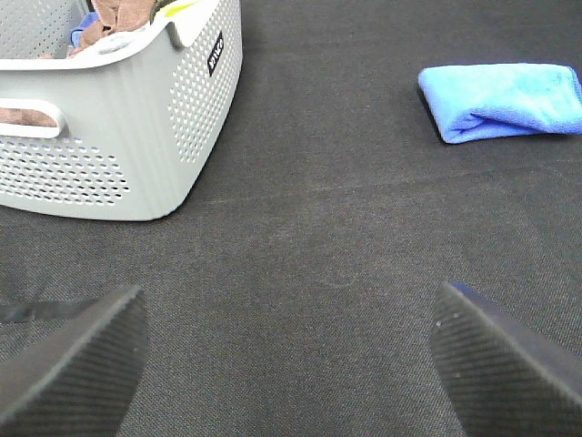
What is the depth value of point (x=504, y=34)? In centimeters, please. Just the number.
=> 67.7
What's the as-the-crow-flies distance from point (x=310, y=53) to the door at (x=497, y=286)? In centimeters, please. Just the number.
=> door not visible
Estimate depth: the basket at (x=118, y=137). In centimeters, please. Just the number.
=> 36.0
